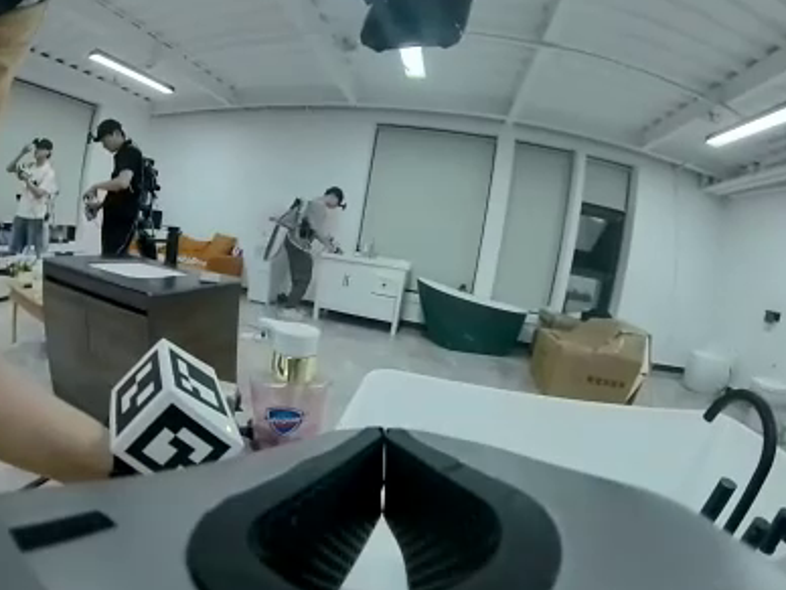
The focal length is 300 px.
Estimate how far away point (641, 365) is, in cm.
201.0
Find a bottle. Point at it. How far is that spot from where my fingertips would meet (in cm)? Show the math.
Where the fingertips would meet: at (369, 426), depth ≈ 10.7 cm
Bottle: at (288, 400), depth ≈ 23.8 cm
Forward = object depth - fingertip depth = 23.8 - 10.7 = 13.1 cm
Right of the fingertips ≈ -7.6 cm
Down from the fingertips ≈ 4.5 cm
Straight-line distance = sqrt(forward^2 + right^2 + down^2) = sqrt(13.1^2 + (-7.6)^2 + 4.5^2) = 15.8 cm
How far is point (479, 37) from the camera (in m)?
1.88
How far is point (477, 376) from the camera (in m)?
2.59
